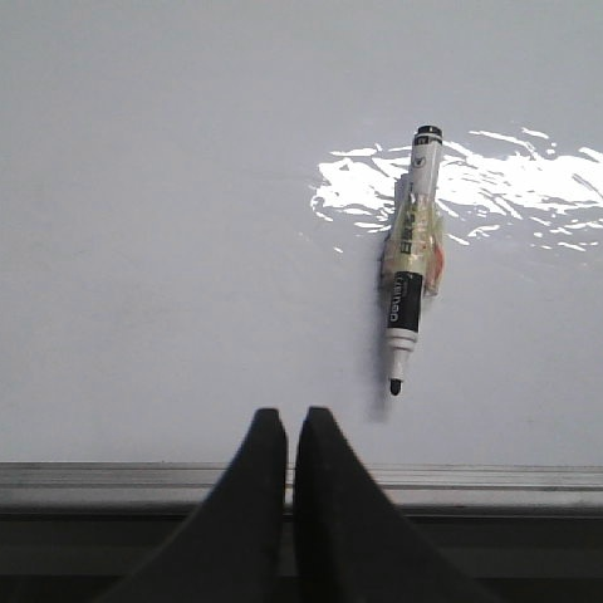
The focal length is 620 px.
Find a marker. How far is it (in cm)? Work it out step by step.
Position in the image: (413, 250)
Edges: (383, 260), (442, 260)
Size in pixels = 442 − 383 = 59 px
Real size ≈ 2.9 cm
Depth = focal length × real size / size in pixels = 620 × 2.9 / 59 = 30.5 cm
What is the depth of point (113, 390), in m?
0.277
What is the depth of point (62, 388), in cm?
27.6
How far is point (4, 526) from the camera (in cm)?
25.9
